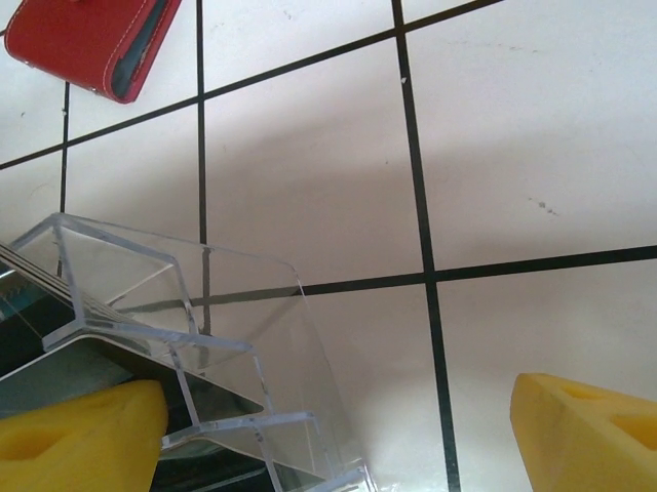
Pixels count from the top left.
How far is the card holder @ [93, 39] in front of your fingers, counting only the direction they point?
About 170 millimetres.

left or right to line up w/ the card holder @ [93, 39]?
Left.

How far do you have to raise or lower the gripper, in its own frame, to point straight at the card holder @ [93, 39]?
Up 78 millimetres.

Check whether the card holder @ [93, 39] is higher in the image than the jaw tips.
Yes.

